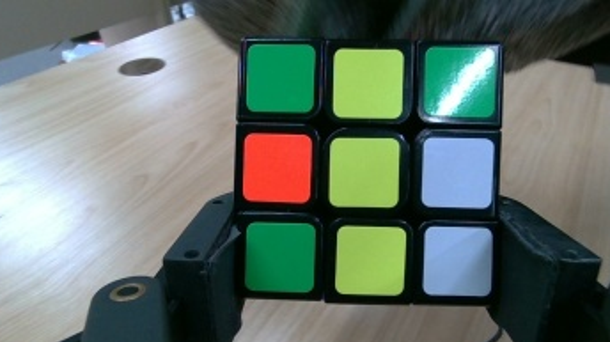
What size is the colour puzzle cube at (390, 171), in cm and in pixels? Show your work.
Real size ≈ 5.9 cm
Edge pixels: (234, 168), (497, 174)
Size in pixels = sqrt((497 - 234)^2 + (174 - 168)^2) = 263 px
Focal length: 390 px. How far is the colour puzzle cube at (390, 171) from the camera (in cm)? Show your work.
Distance = focal length * real size / size in pixels = 390 * 5.9 / 263 = 8.7 cm
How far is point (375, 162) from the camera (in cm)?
8.6
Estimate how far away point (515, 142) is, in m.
0.307
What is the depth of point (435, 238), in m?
0.084
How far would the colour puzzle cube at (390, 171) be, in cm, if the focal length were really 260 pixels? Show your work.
Distance = focal length * real size / size in pixels = 260 * 5.9 / 263 = 5.8 cm
